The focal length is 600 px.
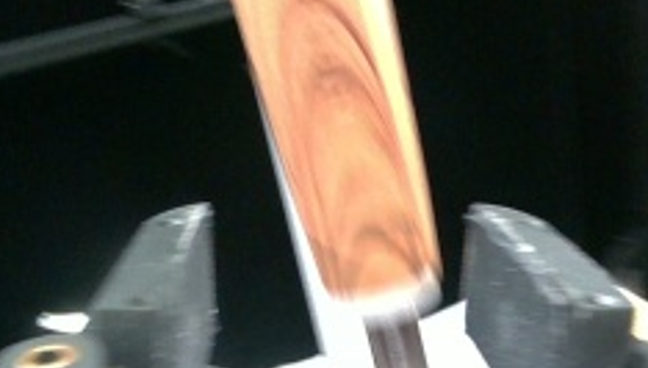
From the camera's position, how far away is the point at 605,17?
4.165 feet

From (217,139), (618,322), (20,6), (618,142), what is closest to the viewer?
(618,322)

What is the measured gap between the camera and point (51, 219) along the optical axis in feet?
3.479

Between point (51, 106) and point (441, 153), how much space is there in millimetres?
757

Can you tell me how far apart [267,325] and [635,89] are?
901 mm

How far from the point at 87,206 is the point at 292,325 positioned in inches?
19.28

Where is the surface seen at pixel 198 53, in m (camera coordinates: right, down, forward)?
(-0.223, -0.228, 1.080)

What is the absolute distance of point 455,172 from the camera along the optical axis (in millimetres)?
1298

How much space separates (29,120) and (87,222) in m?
0.204

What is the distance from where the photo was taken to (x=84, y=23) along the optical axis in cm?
100.2

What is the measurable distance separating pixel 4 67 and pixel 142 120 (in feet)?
0.760

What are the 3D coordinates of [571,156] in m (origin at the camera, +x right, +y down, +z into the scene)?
(0.563, -0.061, 1.393)

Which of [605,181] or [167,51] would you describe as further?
[605,181]

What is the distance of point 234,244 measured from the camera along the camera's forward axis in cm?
119.2

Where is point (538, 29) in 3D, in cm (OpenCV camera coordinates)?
(44.1, -31.7, 128.1)

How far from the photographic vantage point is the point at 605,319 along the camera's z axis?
72 mm

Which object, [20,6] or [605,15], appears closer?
[20,6]

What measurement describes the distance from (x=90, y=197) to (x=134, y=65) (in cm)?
25.0

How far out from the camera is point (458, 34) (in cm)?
122.3

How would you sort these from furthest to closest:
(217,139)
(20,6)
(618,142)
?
(618,142)
(217,139)
(20,6)

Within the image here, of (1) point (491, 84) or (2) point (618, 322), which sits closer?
(2) point (618, 322)

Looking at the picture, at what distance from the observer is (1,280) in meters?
1.054

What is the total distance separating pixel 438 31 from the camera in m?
1.208
